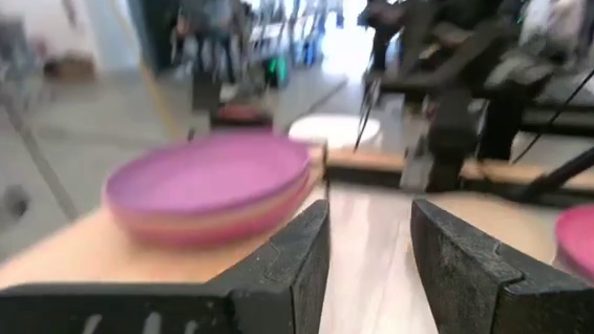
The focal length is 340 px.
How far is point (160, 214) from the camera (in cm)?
27.1
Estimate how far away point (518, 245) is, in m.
0.470
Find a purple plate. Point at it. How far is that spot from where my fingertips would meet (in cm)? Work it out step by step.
Where the fingertips would meet: pixel (370, 218), depth ≈ 11.0 cm
Purple plate: pixel (217, 172), depth ≈ 38.2 cm
Forward = object depth - fingertip depth = 38.2 - 11.0 = 27.2 cm
Right of the fingertips ≈ -14.6 cm
Down from the fingertips ≈ -0.3 cm
Total distance = √(forward² + right² + down²) = √(27.2² + (-14.6)² + (-0.3)²) = 30.9 cm
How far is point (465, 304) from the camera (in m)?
0.068
